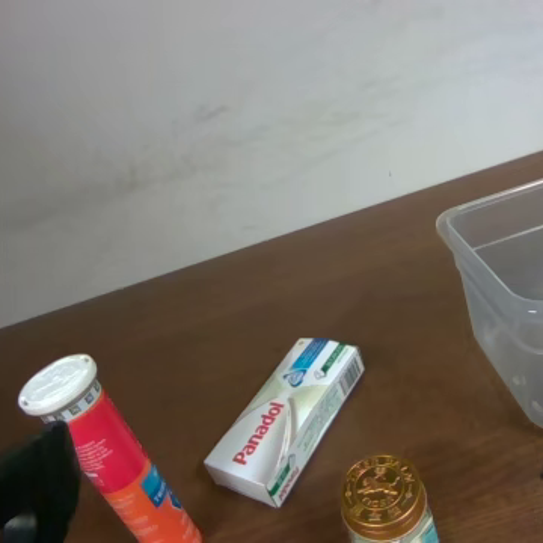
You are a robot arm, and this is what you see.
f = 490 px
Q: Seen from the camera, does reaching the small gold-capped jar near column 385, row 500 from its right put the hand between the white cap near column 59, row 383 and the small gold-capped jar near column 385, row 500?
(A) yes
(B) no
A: B
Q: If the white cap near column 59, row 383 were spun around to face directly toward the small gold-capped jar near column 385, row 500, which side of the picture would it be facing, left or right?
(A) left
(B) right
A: B
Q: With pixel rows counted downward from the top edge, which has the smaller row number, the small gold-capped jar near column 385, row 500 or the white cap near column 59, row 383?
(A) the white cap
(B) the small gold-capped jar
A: A
